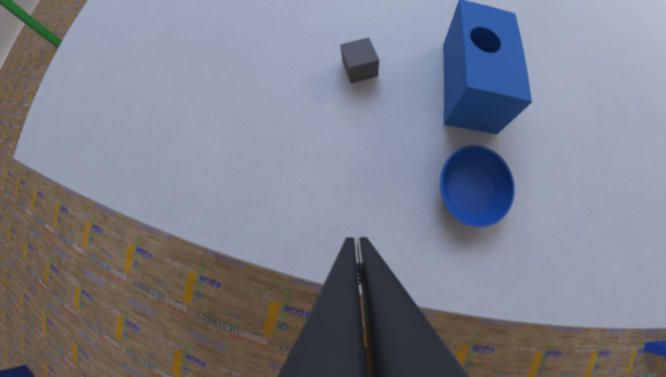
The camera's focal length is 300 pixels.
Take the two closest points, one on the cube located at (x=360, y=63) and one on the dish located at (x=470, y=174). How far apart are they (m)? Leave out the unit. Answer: 0.098
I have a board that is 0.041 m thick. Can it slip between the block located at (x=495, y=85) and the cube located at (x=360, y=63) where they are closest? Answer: Yes
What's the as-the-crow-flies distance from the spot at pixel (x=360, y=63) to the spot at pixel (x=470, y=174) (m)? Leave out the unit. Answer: 0.132
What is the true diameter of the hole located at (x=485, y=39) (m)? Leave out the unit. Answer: 0.026
